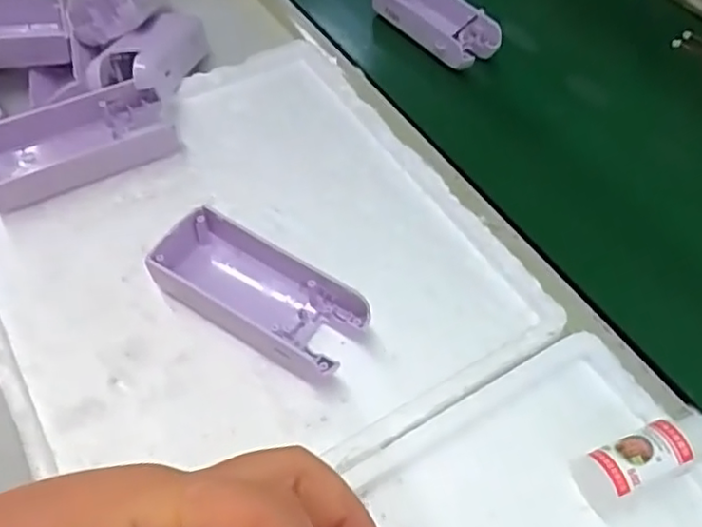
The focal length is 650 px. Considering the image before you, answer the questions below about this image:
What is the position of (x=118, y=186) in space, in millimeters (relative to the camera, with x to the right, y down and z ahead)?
(-137, -45, 388)

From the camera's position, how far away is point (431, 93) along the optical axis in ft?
1.622

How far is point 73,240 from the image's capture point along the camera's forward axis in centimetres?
37.0

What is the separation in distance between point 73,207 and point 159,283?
0.283 ft

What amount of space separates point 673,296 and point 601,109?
15.4 centimetres

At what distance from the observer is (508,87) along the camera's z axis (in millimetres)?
493

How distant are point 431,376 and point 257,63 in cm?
25.6

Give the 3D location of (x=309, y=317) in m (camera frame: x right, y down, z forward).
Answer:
(-0.021, 0.027, 0.330)

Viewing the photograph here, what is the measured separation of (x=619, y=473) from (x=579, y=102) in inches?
11.86

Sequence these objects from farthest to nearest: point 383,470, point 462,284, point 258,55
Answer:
point 258,55, point 462,284, point 383,470

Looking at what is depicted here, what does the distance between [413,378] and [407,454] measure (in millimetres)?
39

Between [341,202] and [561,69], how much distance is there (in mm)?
231

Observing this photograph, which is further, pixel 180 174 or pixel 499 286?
pixel 180 174

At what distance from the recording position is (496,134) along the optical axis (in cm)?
46.9

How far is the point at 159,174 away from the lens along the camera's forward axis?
39.4cm

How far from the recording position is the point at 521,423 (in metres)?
0.301

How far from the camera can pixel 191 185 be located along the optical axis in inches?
15.48

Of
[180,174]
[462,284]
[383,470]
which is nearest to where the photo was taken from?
[383,470]

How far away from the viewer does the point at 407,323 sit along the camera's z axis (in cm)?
33.9

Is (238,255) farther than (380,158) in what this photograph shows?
No

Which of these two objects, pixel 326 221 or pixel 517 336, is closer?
pixel 517 336

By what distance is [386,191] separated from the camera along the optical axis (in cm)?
38.9

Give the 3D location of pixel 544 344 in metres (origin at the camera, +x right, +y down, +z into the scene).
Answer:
(0.096, 0.040, 0.321)
